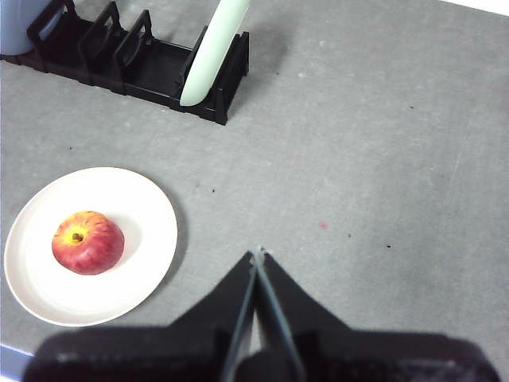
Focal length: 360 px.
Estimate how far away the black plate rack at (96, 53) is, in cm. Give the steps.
Physical span ~ 11.4 cm
Edge pixels: (116, 92), (138, 18)
Apparent span = sqrt((138 - 116)**2 + (92 - 18)**2) = 77 px
Depth = focal length * physical span / apparent span = 360 * 11.4 / 77 = 53.3 cm
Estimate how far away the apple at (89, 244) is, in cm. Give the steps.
Physical span ~ 7.4 cm
Edge pixels: (60, 225), (116, 262)
Apparent span = sqrt((116 - 60)**2 + (262 - 225)**2) = 67 px
Depth = focal length * physical span / apparent span = 360 * 7.4 / 67 = 39.8 cm
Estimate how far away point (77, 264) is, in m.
0.390
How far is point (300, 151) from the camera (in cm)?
53.6
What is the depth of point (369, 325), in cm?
43.4
